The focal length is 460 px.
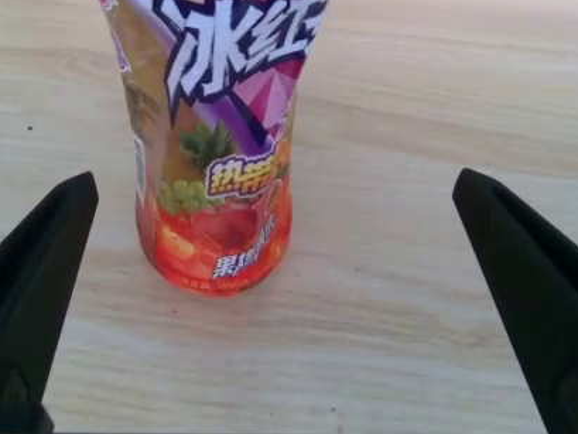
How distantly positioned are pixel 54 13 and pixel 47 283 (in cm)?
31.9

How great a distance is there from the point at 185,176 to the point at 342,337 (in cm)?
9.9

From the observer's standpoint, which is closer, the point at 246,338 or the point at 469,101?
the point at 246,338

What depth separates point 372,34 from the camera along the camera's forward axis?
34.8 cm

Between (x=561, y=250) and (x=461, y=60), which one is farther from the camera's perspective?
(x=461, y=60)

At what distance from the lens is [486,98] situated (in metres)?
0.31

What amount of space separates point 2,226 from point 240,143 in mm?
150

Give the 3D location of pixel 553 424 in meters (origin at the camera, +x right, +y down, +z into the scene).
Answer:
(0.048, 0.038, 0.090)

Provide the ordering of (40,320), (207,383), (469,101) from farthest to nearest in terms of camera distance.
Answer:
(469,101), (207,383), (40,320)

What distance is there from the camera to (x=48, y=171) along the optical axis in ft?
0.76

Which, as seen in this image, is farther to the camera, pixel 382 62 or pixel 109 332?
pixel 382 62

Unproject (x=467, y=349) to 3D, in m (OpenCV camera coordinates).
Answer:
(0.072, 0.054, 0.198)

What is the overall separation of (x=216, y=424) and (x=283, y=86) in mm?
123

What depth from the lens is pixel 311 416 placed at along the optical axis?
0.573 feet

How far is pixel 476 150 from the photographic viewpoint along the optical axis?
0.28m

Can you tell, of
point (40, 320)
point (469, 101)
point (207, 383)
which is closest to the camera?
point (40, 320)

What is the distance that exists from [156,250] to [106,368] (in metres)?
0.05

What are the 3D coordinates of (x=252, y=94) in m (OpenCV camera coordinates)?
(-0.010, -0.031, 0.116)

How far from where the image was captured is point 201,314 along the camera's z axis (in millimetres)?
194

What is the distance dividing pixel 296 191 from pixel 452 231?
0.263 ft

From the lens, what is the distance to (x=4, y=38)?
0.990 feet

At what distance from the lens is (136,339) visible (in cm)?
18.4

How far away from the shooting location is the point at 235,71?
0.355 ft
